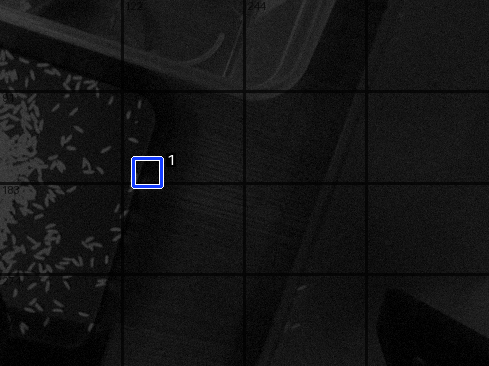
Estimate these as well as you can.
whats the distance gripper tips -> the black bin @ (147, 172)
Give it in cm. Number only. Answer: 14.3
